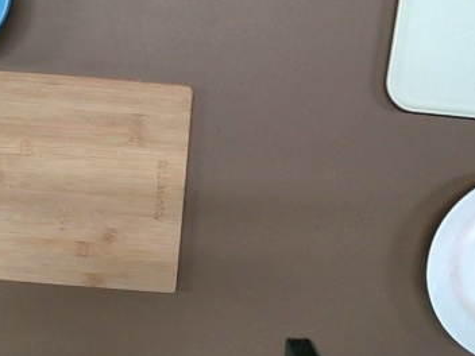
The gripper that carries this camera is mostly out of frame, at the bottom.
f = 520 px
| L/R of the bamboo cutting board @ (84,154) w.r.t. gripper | left |
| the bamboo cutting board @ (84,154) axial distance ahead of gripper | 41.9 cm |
